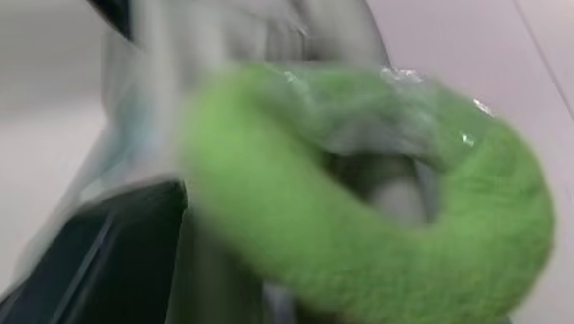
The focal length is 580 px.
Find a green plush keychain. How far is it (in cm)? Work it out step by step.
Position in the image: (264, 127)
Edge pixels: (185, 125), (546, 258)
Span in pixels = √((546 − 185)² + (258 − 125)²) = 385 px
Real span ≈ 6.6 cm
Distance from the camera = focal length × real span / span in pixels = 580 × 6.6 / 385 = 9.9 cm
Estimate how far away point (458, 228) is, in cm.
9.8
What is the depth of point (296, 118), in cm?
10.0
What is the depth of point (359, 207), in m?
0.092
